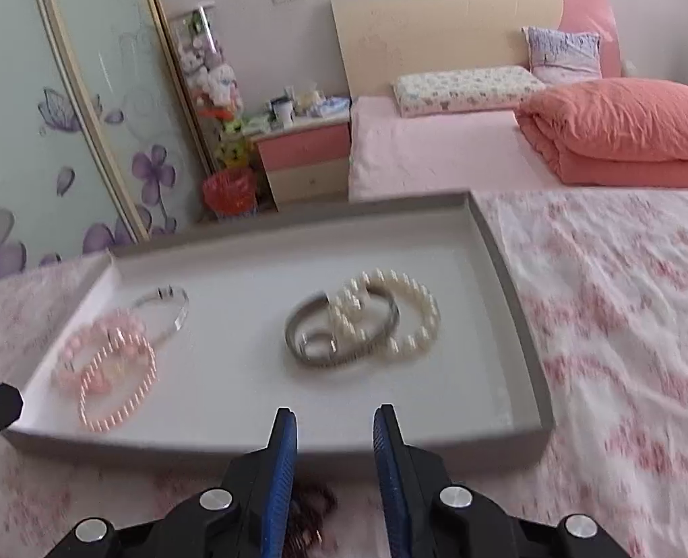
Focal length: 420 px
What is the true 3D distance from the spot at (x=140, y=180) to the spot at (x=381, y=51) in centimetres? Answer in JSON.
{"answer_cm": 127}
Would you say the spot at (x=21, y=311) sits under 20 centimetres away from the camera? Answer in JSON.
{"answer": false}
What's the spatial distance between the spot at (x=308, y=240) and the spot at (x=567, y=48) in centimetres? Answer in JSON.
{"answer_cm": 201}
